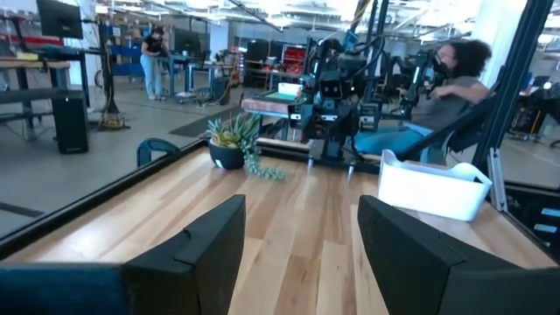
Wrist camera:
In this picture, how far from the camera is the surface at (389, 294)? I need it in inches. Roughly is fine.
I'd estimate 3 inches.
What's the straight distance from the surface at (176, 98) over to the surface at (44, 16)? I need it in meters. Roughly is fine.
2.62 meters
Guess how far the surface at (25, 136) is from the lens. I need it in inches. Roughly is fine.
129 inches.
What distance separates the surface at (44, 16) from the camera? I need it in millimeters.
Depth: 3254 millimeters.
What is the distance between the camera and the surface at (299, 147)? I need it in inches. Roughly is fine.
33 inches.
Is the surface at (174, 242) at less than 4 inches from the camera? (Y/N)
Y
